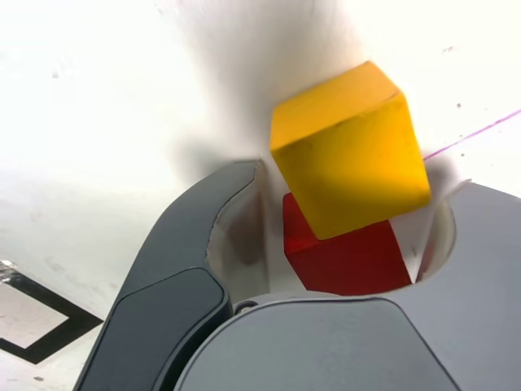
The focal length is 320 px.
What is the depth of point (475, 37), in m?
0.109
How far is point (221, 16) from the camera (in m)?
0.111
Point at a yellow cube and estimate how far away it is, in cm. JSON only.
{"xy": [344, 147], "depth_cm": 9.1}
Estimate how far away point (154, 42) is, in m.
0.117
